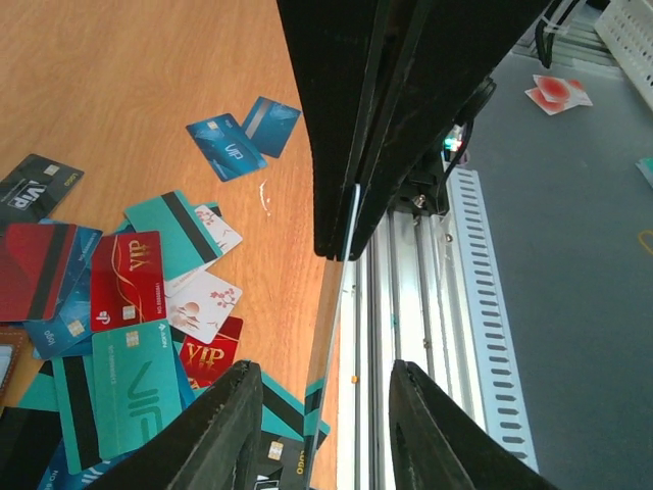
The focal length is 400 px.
Operator: A horizontal line sweeps up the photo from the bottom edge. Which of the red card at (x=128, y=296) or the teal credit card at (x=137, y=390) does it touch first?
Robot: the teal credit card
Operator: If the gripper and the teal credit card at (x=137, y=390) were listed in the camera's left-to-right order, would the teal credit card at (x=137, y=390) come first?
Robot: yes
